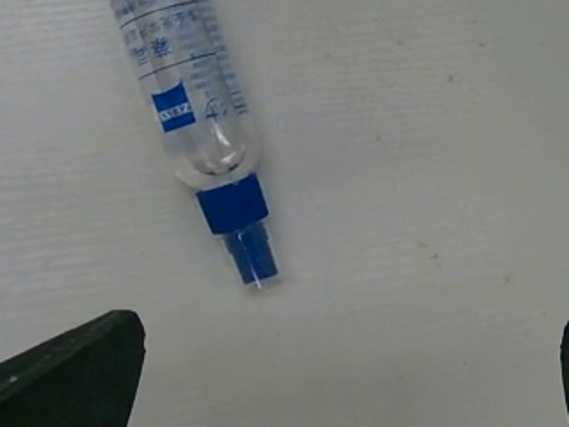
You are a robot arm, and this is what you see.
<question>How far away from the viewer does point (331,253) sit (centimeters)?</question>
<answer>27.6 cm</answer>
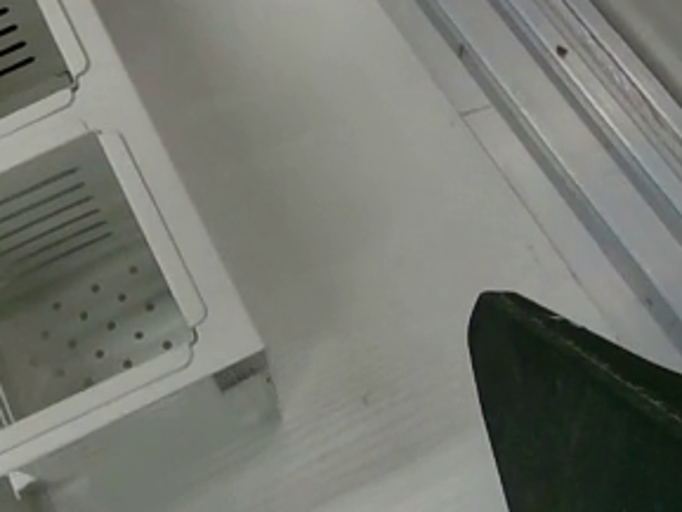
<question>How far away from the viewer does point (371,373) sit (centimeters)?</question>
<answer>38.8 cm</answer>
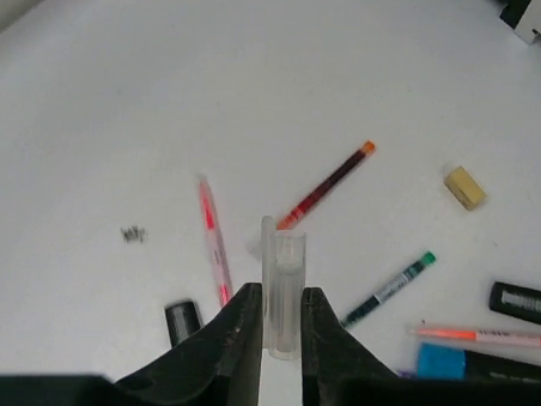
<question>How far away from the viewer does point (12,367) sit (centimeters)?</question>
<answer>38.4 cm</answer>
